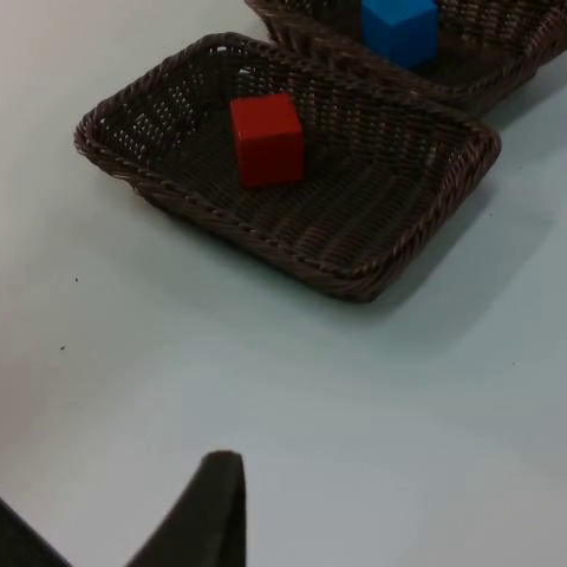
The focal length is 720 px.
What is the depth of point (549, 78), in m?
0.671
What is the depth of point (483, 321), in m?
0.488
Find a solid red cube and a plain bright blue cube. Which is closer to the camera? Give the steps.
Solid red cube: pixel (267, 126), depth ≈ 54.7 cm
Plain bright blue cube: pixel (401, 28), depth ≈ 62.8 cm
Comparison: 54.7 < 62.8
Closer: solid red cube
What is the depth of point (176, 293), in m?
0.527
